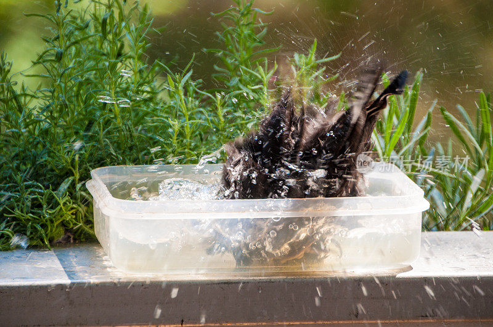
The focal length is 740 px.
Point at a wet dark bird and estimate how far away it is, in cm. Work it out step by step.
Location: (297, 174)
Opposite edges: (235, 259), (379, 69)
Size in pixels = sqrt((379 - 235)^2 + (259 - 69)^2) = 238 px
True size ≈ 19.2 cm
Depth = focal length * true size / size in pixels = 740 * 19.2 / 238 = 59.7 cm
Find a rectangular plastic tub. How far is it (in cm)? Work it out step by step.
Location: (254, 226)
Opposite edges: (94, 222), (419, 229)
Size in pixels = sqrt((419 - 94)^2 + (229 - 222)^2) = 325 px
True size ≈ 25.4 cm
Depth = focal length * true size / size in pixels = 740 * 25.4 / 325 = 57.8 cm
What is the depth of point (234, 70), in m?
0.812
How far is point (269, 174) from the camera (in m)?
0.599
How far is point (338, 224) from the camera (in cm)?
57.3
